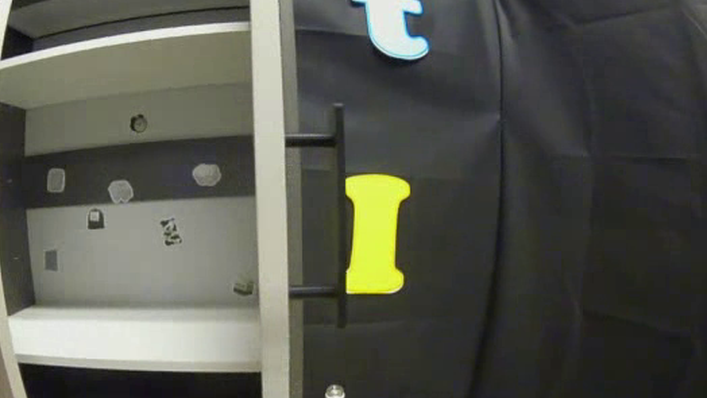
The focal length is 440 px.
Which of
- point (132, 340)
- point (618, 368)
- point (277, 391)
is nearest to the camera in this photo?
point (277, 391)

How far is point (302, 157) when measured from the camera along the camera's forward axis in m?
0.742

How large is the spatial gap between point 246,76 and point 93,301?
53.7 centimetres

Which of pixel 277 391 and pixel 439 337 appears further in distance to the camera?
pixel 439 337

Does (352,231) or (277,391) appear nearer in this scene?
(277,391)

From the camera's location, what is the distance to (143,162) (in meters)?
0.695

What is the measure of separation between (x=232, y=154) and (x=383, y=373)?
1.809 feet

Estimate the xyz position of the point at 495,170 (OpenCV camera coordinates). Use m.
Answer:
(0.293, -0.073, 0.855)

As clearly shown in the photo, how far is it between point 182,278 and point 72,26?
58.4cm

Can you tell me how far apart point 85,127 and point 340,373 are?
0.715 metres

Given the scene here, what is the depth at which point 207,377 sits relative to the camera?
69.4 centimetres

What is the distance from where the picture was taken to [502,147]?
34.82 inches

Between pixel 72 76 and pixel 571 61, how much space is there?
974 mm

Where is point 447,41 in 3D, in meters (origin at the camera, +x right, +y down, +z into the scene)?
(0.206, -0.373, 0.833)

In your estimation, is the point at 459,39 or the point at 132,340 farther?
the point at 459,39

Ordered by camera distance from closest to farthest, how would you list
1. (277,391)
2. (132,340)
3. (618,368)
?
(277,391) < (132,340) < (618,368)

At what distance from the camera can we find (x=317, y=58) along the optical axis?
0.763 meters

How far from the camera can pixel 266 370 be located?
0.206 m

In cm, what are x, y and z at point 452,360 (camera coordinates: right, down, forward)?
(22.0, 36.7, 82.6)

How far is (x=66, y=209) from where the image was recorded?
66.0 centimetres

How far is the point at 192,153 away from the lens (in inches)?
28.07

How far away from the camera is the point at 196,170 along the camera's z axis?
71.5cm

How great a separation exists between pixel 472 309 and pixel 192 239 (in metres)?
0.573
